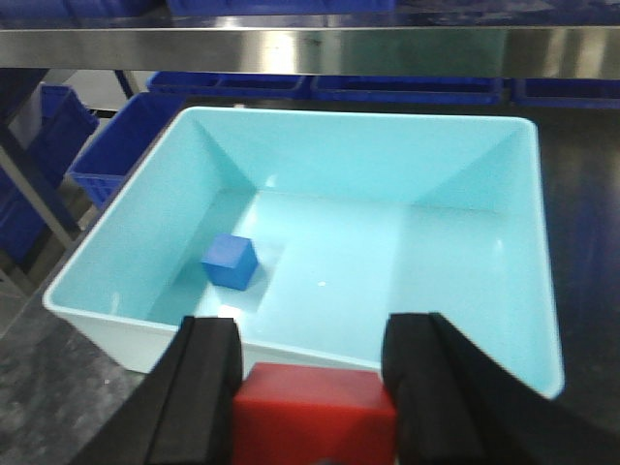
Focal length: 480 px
When the light cyan bin at (97, 314) and the blue cube at (230, 261) are compared by camera distance, the farther is the blue cube.
The distance between the lens and the red cube at (316, 413) is 9.4 cm.
Out of point (379, 349) and point (609, 145), the one further from the camera is point (609, 145).
From the viewpoint of this photo, point (487, 152) is 41.3 cm away.
In this image, the depth of point (402, 213) is roughly 46.9 cm.
From the lens, point (175, 155) is about 45.5 cm away.
The real-world distance between the blue cube at (230, 261) and point (175, 155) is approximately 12.2 cm.
